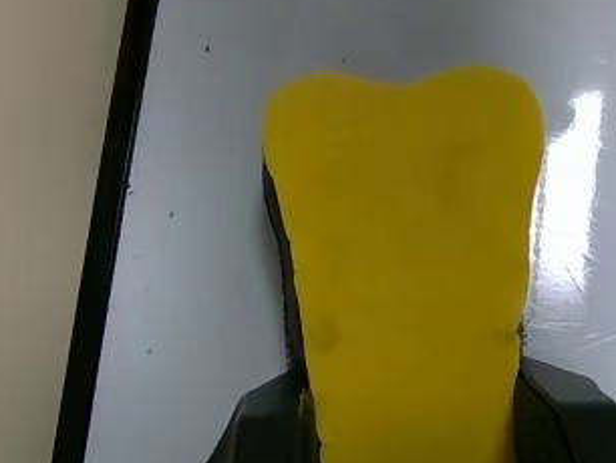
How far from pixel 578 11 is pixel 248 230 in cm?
5.6

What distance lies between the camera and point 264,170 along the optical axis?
0.102m

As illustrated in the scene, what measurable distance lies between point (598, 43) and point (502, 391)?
5.6cm

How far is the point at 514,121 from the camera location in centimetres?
9.7

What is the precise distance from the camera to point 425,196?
0.308 feet

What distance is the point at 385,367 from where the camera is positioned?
87 mm

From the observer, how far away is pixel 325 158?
9.6 cm

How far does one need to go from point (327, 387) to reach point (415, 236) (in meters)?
0.020

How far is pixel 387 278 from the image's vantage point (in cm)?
9.1

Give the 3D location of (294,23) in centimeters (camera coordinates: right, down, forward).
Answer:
(-0.2, -2.9, 11.6)

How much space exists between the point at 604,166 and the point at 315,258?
46 millimetres

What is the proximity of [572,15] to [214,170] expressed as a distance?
5.5 cm

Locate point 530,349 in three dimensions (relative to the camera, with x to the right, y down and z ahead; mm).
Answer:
(30, 16, 106)

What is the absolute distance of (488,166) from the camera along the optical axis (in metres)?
0.095

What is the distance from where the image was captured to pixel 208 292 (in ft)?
0.353

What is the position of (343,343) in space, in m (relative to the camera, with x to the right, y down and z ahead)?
(0.004, 0.013, 0.088)

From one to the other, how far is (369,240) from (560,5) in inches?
1.95

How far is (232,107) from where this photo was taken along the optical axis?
0.114 meters
